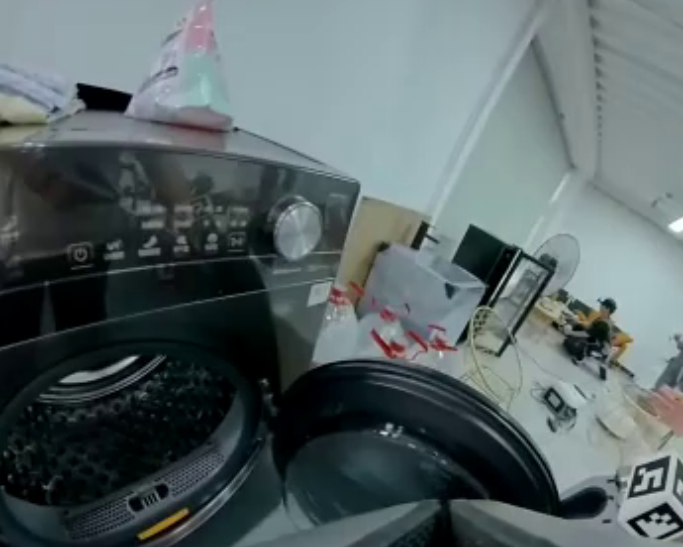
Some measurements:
Which of the surface at (499, 367) and the surface at (430, 298) is at the front, depth-wise?
The surface at (430, 298)
From the viewpoint of this shot, is the surface at (303, 300) under 0.2m away?
No
Let me know the depth of the surface at (495, 193).
2.70m
At what distance from the camera does the surface at (592, 250) appear?
4.12m
Estimate depth: the surface at (383, 141).
1.38m
Is the surface at (349, 288) nearer than 1.7m to the camera or not?
Yes
